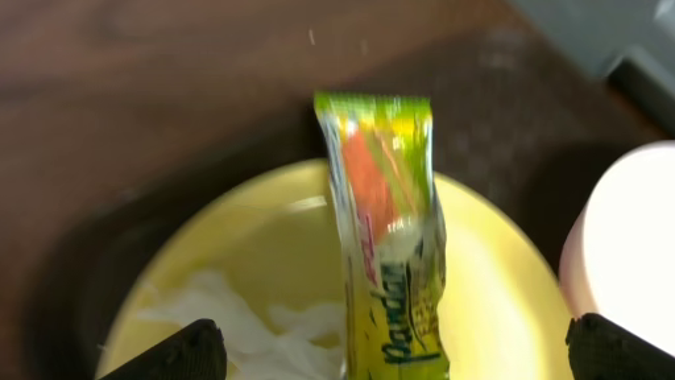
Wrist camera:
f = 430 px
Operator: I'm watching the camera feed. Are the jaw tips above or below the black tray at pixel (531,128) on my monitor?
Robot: Below
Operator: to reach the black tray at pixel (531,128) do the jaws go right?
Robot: Yes
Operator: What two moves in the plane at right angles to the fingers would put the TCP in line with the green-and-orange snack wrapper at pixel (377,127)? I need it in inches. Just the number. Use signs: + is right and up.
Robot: (-0.3, 0.5)
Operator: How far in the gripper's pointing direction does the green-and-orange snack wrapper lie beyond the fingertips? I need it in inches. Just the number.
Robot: 4.3
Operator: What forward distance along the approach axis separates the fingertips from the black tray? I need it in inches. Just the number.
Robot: 6.6
